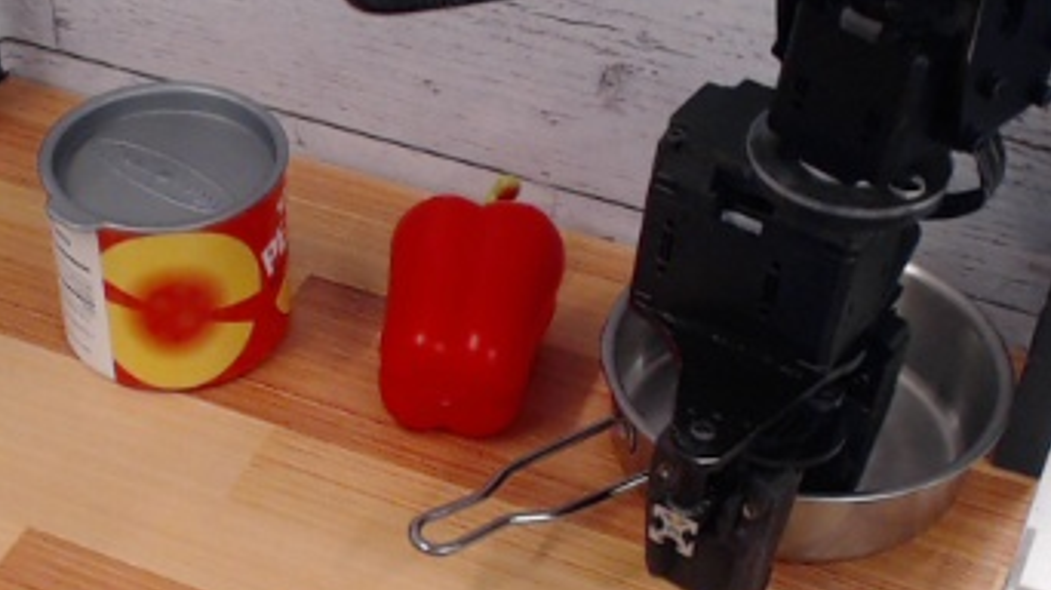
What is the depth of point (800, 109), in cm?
36.3
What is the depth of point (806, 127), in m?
0.364
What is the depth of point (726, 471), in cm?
39.2
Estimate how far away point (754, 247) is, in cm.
38.3
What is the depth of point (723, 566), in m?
0.421
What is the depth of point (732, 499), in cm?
39.5
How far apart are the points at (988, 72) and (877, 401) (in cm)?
10.5
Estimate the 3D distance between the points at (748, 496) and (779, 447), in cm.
2.6
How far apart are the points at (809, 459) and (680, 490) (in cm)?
8.0
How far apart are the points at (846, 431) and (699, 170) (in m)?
0.093
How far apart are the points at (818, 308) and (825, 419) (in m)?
0.068
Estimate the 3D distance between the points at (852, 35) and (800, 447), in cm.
13.1
